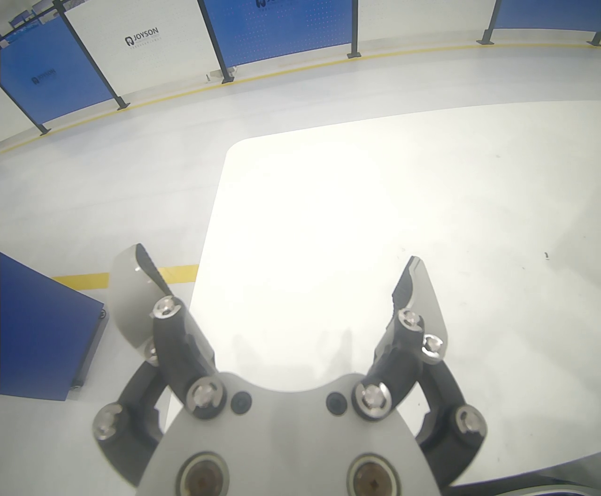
Would point x=147, y=206 be more than 0.8 m from the camera in this shot?
=> yep
Say the depth of point x=157, y=221. Report lengths in m. Roughly is fine.
=> 1.5 m
Need the farther of point x=444, y=17 and point x=451, y=168 from the camera.
=> point x=444, y=17
